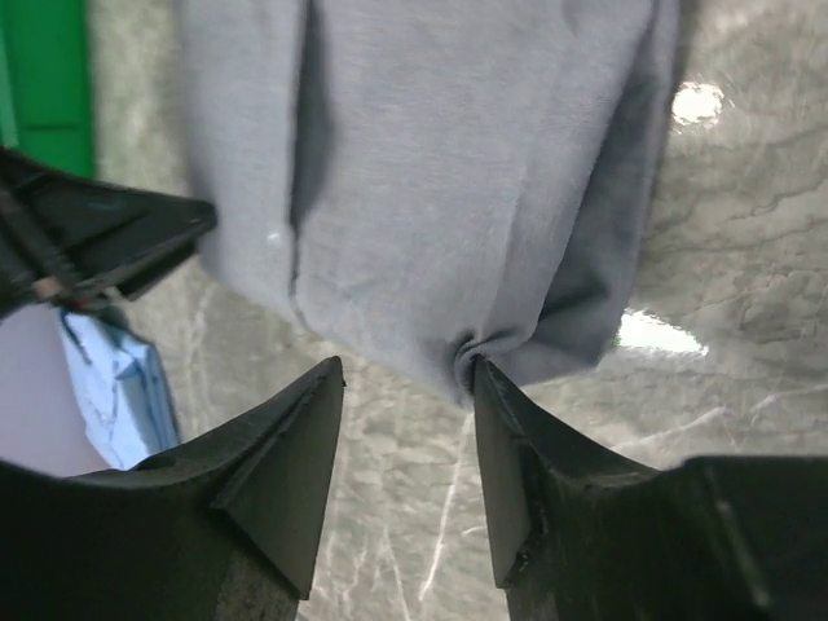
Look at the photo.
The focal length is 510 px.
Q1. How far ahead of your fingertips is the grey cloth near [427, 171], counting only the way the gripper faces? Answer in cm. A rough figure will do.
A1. ~8 cm

